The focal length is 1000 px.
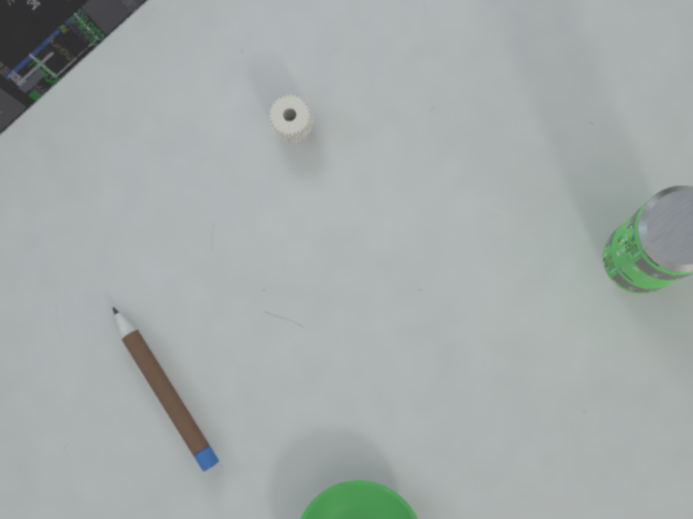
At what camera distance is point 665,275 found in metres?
0.619

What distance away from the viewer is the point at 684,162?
2.411 feet

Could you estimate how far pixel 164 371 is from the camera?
0.739 m

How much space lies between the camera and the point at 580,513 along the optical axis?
0.707 m

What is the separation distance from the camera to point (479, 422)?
0.721 m

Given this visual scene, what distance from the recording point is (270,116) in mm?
741

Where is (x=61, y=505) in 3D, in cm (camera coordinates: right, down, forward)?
(-21.1, 18.2, 73.8)

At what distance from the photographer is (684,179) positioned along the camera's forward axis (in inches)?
28.86

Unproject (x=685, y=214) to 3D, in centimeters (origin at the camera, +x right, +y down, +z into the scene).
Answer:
(20.2, -2.7, 59.7)

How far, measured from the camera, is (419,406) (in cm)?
72.7

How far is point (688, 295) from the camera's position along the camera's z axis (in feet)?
2.367

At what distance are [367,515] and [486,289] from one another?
0.185 m

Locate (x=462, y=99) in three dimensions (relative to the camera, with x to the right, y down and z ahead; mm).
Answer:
(87, -120, 755)
